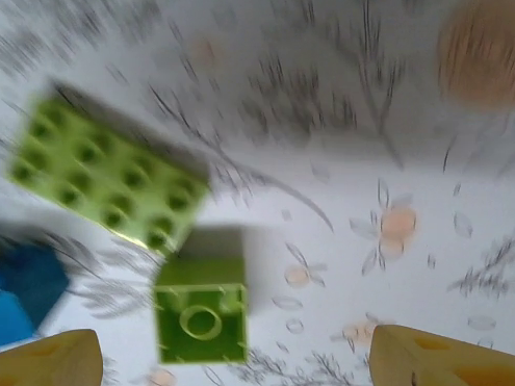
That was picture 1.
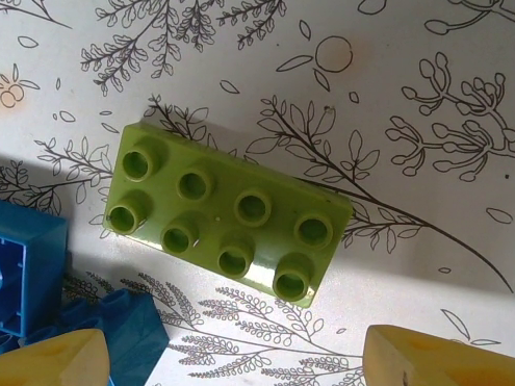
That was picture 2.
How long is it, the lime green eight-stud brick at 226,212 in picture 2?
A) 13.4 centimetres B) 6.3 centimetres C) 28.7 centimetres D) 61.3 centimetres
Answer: B
